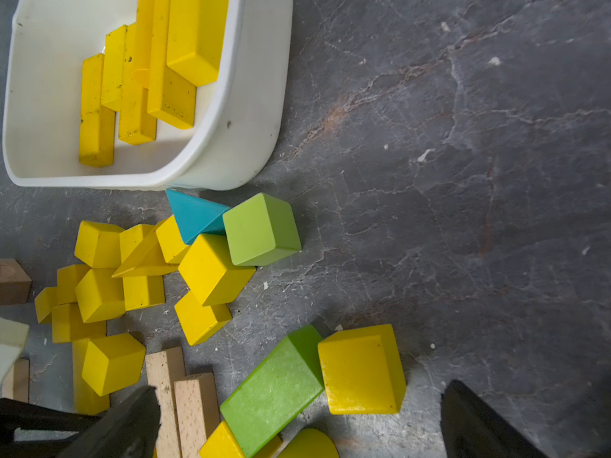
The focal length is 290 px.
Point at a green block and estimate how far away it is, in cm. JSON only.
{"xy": [284, 384], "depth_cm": 14.0}
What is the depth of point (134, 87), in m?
0.229
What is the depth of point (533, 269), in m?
0.120
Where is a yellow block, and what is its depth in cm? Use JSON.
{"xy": [114, 355], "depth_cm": 21.5}
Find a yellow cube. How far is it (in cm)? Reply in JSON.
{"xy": [216, 279], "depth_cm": 16.4}
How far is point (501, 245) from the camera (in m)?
0.126
